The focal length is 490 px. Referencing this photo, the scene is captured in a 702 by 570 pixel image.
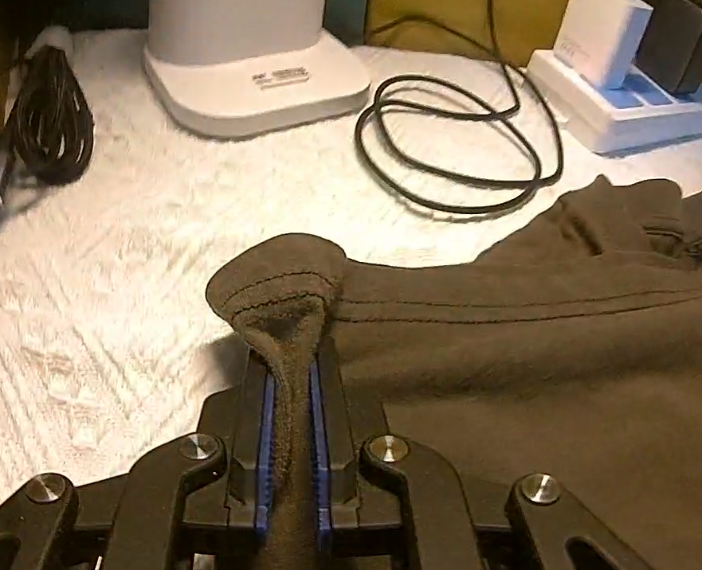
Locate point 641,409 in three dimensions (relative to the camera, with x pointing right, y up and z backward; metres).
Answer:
(0.092, -0.041, -0.132)

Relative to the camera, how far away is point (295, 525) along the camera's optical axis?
101mm

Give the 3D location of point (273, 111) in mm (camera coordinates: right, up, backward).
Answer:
(-32, 73, -197)

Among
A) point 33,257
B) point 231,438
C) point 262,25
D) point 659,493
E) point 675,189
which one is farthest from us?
point 262,25

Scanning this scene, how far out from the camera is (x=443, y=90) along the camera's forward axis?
0.247m

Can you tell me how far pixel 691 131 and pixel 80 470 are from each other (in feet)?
1.263

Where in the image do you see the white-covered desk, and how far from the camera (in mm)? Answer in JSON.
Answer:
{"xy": [58, 307], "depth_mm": 134}

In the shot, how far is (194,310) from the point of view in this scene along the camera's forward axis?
144 millimetres

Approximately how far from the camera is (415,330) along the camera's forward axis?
13.4 cm

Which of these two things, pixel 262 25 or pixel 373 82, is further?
pixel 373 82

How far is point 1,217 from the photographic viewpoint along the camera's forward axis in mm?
147

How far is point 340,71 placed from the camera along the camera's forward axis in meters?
0.224

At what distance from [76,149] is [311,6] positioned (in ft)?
0.444

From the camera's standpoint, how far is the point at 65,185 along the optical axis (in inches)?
6.39

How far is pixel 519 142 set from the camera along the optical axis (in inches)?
9.06

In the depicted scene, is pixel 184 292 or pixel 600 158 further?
pixel 600 158

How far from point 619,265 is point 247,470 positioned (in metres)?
0.149

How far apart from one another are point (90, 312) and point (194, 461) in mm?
83
